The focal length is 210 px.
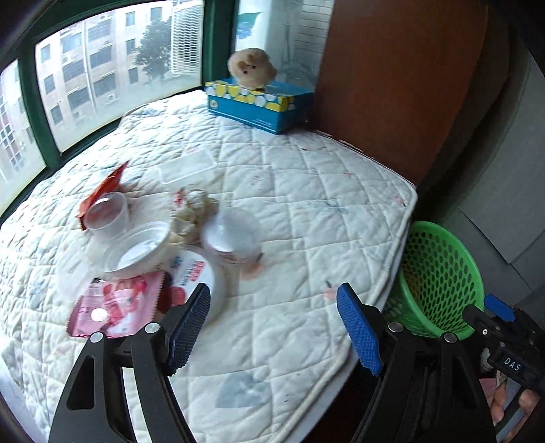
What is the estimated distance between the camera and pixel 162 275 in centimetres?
18.2

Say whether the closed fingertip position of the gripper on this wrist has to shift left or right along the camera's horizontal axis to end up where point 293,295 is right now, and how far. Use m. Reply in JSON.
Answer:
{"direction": "right", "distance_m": 0.023}

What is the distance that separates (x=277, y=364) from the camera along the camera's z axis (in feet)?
0.55

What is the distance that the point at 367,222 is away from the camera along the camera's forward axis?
285 millimetres

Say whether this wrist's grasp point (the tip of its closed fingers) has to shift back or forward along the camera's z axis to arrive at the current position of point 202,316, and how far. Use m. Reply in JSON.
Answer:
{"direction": "back", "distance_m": 0.035}

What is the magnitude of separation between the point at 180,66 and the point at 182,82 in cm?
6.5

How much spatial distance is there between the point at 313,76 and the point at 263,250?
1102mm

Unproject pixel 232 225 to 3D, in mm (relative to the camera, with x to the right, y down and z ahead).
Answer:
(-40, -6, 210)

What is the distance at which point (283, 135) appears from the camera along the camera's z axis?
16.29 inches

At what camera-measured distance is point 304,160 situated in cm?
36.5

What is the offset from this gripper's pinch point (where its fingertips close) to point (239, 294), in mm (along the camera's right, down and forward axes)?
(-34, 31, 80)

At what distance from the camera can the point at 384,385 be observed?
4.3 cm

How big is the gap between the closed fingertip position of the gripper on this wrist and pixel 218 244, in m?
0.09

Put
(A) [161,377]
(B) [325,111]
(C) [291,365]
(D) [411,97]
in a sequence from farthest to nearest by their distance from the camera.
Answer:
(B) [325,111] > (D) [411,97] > (C) [291,365] > (A) [161,377]

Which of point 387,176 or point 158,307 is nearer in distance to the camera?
point 158,307

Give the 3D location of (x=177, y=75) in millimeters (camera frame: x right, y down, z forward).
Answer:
(-327, -540, 523)

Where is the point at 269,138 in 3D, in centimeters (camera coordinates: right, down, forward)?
(-0.5, -19.1, 40.1)

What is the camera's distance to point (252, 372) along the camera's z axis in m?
0.16

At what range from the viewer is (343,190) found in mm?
322

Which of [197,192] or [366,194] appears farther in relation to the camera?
[366,194]

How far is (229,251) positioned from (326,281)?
0.368ft

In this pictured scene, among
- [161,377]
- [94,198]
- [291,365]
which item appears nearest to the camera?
[161,377]

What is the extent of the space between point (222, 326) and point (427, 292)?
0.55m

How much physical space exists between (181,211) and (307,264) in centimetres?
15.3

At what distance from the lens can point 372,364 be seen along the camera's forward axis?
6.0cm

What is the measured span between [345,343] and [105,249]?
12.46 inches

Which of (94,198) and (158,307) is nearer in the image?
(158,307)
